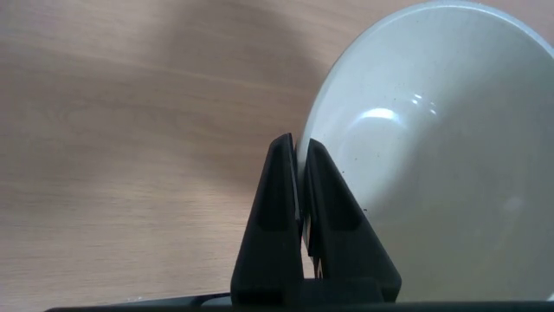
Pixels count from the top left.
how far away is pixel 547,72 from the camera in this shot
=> approx. 12.5 cm
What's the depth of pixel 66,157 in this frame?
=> approx. 16.1 cm
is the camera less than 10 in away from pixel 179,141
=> yes
